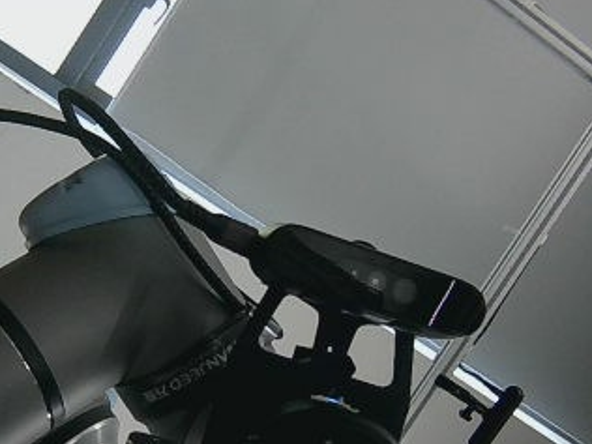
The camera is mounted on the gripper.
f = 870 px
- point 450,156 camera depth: 2.64 m
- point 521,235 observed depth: 1.38 m
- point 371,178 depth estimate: 2.60 m
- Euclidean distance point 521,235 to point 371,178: 1.24 m
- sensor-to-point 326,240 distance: 0.35 m
